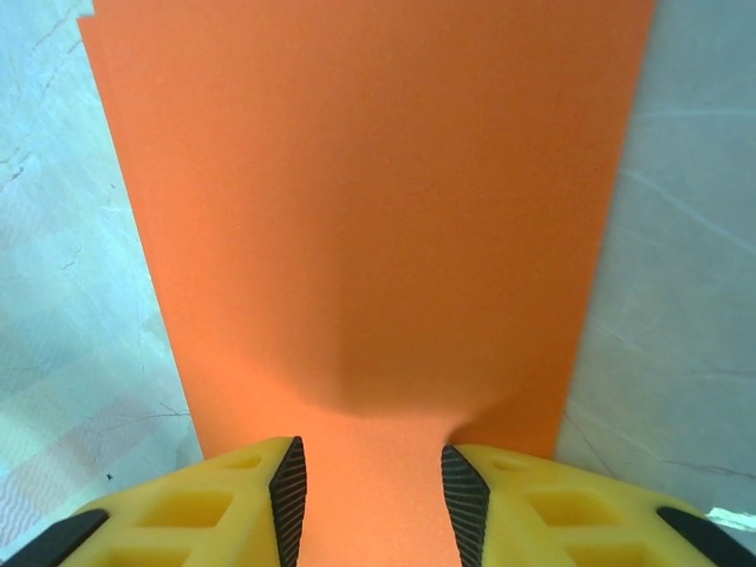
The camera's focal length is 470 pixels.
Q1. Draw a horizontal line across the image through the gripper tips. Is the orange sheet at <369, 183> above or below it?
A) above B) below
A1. A) above

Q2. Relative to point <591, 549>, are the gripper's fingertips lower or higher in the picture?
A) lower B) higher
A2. B) higher

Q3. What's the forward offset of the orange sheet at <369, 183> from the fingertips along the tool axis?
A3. 5 millimetres

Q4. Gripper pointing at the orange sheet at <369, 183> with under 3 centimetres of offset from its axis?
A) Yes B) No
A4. B) No

